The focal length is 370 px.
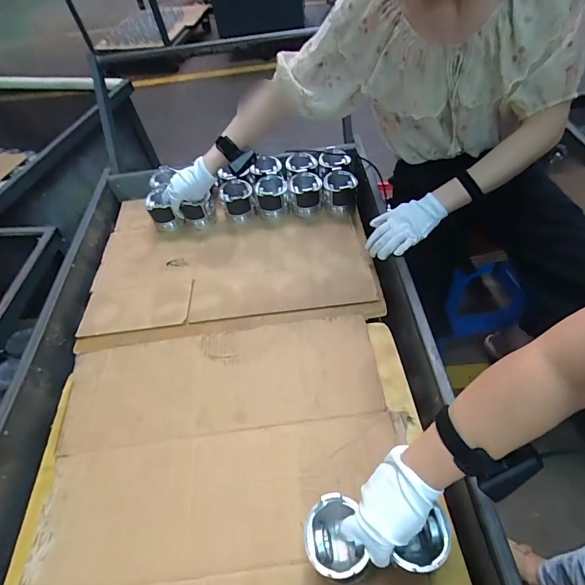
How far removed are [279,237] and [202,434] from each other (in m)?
0.487

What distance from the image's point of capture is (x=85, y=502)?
600mm

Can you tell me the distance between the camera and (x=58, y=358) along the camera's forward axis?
30.47 inches

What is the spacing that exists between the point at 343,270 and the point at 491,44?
0.523 m

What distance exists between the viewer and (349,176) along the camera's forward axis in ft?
3.145

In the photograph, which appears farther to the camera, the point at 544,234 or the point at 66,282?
the point at 544,234

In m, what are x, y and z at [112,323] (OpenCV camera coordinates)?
(-0.384, 0.067, 0.806)

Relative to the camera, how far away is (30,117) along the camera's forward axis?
5.455 ft

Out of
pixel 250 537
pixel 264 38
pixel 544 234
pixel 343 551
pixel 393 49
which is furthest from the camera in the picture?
pixel 264 38

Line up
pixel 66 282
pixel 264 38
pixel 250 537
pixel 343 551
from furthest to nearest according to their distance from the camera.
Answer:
pixel 264 38 → pixel 66 282 → pixel 250 537 → pixel 343 551

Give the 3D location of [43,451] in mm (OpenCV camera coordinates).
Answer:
(-451, 287, 692)

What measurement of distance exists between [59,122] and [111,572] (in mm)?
1793

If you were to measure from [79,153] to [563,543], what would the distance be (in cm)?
186.9

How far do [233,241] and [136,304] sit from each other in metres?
0.273

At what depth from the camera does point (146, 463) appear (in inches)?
24.38

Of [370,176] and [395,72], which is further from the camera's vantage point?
[370,176]

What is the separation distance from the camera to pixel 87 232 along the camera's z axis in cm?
91.6

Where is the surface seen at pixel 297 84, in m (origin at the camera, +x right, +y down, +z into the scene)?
(0.012, -0.470, 0.824)

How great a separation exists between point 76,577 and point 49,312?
18.78 inches

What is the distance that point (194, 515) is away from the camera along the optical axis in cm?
56.6

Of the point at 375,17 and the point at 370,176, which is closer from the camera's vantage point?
the point at 375,17

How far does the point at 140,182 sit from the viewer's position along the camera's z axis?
1099 mm

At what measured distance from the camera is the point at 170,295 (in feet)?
2.754
